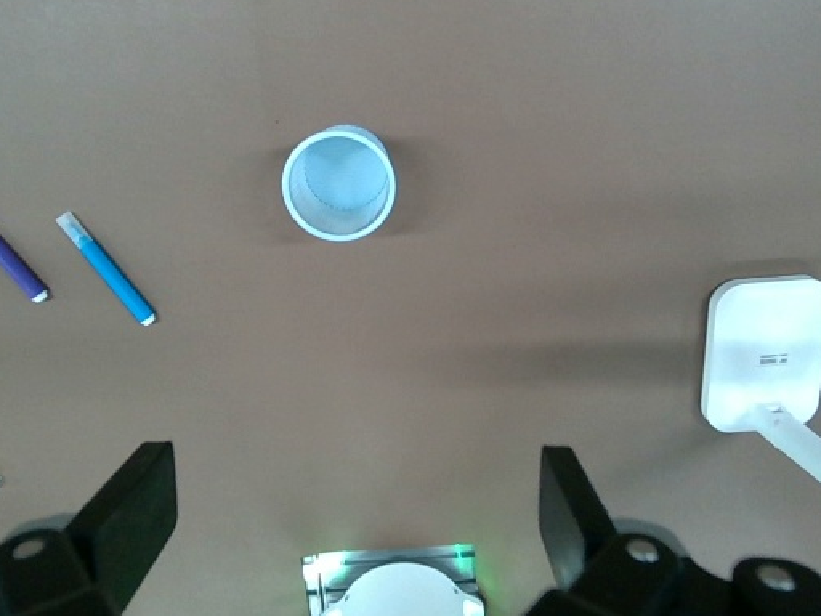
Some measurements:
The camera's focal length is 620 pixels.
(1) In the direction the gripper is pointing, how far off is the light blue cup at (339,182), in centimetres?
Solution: About 42.6 centimetres.
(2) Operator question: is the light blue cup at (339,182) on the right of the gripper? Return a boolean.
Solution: False
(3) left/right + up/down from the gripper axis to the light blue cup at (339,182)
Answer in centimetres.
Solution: 4.8 centimetres left, then 6.0 centimetres up.
